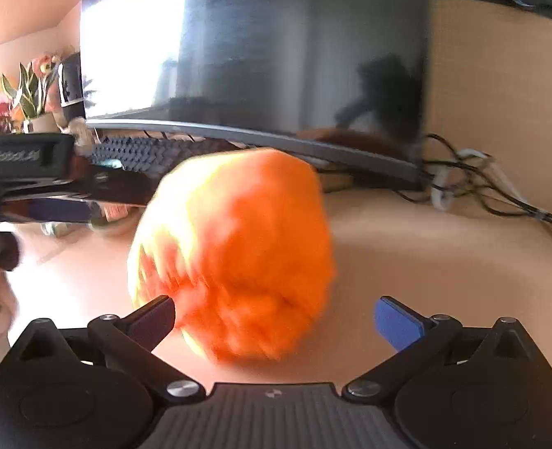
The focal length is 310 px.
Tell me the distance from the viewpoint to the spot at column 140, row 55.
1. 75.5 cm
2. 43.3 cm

2.

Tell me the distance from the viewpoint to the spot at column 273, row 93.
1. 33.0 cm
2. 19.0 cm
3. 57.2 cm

1.

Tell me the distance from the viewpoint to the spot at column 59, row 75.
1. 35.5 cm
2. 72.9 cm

2.

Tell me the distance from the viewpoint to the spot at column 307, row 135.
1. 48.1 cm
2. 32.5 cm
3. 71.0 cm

2.

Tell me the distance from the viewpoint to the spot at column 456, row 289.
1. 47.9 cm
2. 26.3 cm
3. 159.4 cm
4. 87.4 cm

2.

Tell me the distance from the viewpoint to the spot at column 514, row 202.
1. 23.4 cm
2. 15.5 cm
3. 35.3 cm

3.

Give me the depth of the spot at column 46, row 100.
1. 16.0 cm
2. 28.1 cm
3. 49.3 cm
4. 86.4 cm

4.

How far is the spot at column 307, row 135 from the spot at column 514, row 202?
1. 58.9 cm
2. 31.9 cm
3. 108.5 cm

2.

